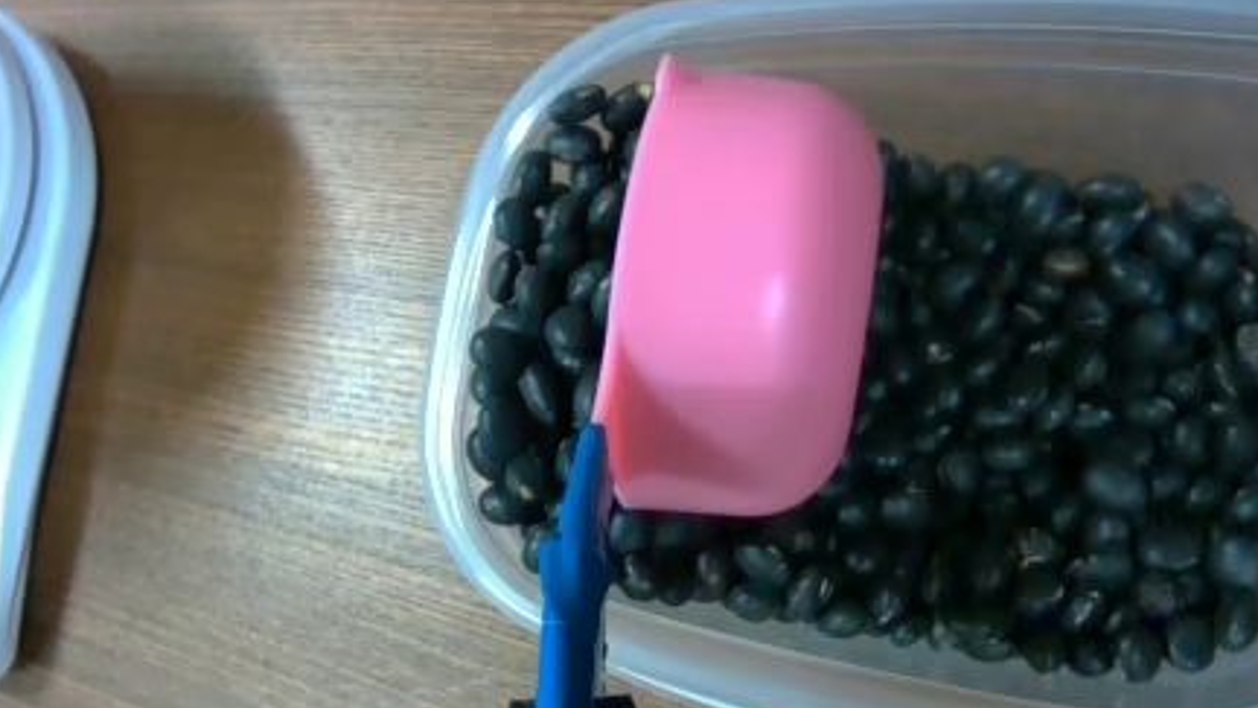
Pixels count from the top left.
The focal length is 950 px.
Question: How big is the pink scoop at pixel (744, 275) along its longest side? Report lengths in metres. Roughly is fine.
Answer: Approx. 0.07 m.

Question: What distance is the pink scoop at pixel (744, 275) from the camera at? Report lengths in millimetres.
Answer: Approx. 133 mm.

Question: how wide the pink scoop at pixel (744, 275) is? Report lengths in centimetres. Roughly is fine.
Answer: Approx. 4 cm.

